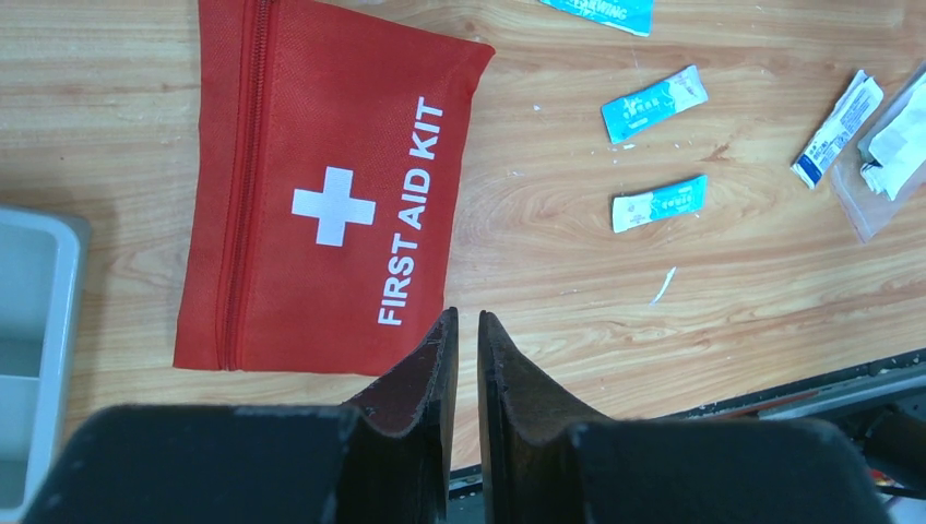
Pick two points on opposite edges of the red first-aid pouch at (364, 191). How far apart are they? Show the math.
Physical span ≈ 11.9 cm
Edge pixels: (199, 180), (456, 198)
Span in the image = √((456 - 199)² + (198 - 180)²) = 258 px
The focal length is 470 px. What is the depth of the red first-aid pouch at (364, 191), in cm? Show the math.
Distance from the camera = focal length · physical span / span in the image = 470 · 11.9 / 258 = 21.7 cm
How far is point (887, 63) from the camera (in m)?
0.356
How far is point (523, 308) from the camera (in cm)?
31.0
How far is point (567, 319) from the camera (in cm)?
32.3
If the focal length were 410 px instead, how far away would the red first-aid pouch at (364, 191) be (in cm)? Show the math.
Distance from the camera = focal length · physical span / span in the image = 410 · 11.9 / 258 = 18.9 cm
